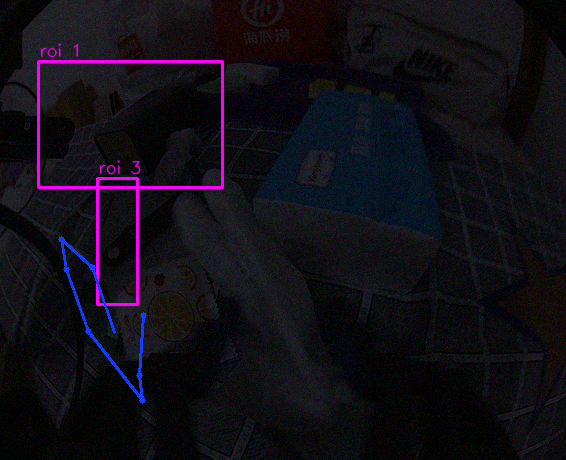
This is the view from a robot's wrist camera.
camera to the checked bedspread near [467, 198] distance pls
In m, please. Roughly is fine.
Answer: 0.17
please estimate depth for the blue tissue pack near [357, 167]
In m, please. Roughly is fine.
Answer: 0.10
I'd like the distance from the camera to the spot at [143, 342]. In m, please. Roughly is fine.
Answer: 0.11
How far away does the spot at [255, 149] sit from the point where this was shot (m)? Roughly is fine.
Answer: 0.22
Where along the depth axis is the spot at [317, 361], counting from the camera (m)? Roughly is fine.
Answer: 0.08
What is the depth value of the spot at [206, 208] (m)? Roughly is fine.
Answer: 0.13
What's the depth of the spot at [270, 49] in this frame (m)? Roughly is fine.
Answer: 0.35
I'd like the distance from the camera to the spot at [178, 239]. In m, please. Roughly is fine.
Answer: 0.16
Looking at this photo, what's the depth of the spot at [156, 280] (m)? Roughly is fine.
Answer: 0.12
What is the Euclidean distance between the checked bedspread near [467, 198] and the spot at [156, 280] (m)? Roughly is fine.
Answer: 0.26
